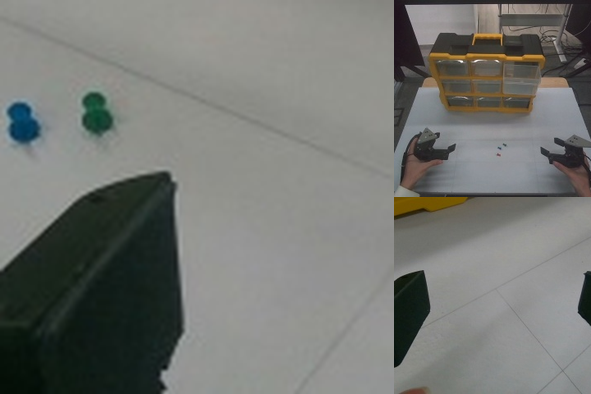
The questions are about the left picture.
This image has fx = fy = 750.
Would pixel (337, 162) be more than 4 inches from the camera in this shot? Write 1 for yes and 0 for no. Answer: 1
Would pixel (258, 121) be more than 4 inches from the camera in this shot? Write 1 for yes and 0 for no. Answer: 1
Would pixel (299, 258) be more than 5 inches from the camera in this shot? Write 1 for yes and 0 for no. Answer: 1
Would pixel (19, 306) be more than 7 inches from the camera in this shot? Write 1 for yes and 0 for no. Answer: 0
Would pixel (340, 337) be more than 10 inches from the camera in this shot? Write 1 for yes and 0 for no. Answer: 0
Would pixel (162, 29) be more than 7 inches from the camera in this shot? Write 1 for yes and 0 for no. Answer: 1
